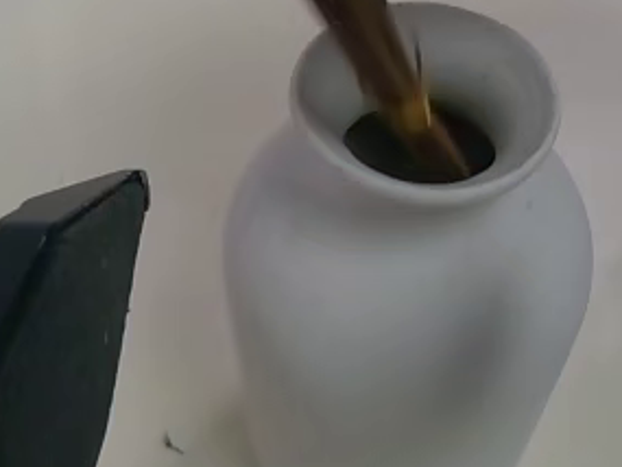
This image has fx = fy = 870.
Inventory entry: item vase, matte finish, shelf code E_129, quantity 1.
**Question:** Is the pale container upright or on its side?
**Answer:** The pale container is upright.

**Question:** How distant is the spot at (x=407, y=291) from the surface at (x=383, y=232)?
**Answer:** Roughly 1.3 cm.

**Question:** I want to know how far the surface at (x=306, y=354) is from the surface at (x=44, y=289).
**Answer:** They're about 10.0 cm apart.

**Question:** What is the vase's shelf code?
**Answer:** The vase's shelf code is E_129.

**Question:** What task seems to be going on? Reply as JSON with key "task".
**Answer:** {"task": "putting a brown stick-like object into or taking it out of a container"}

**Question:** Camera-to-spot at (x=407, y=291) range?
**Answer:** Roughly 15.9 cm.

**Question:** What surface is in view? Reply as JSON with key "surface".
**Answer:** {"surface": "plain off-white surface"}

